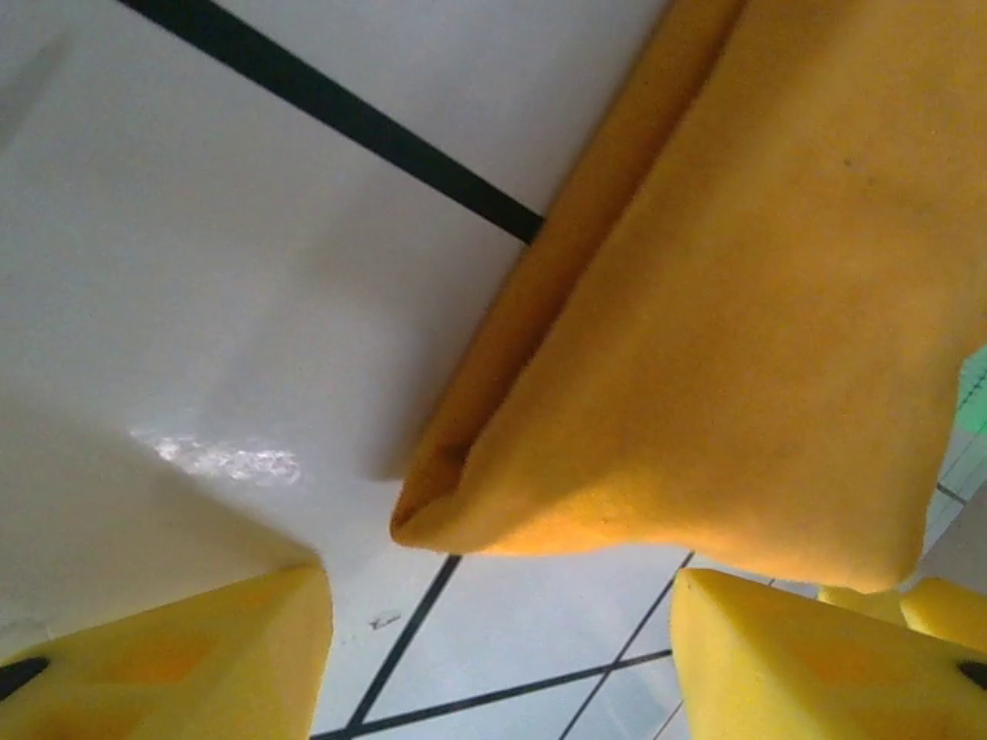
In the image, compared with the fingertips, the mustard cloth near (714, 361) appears higher.
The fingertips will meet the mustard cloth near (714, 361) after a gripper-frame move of 4 cm to the right, 3 cm up and 2 cm forward.
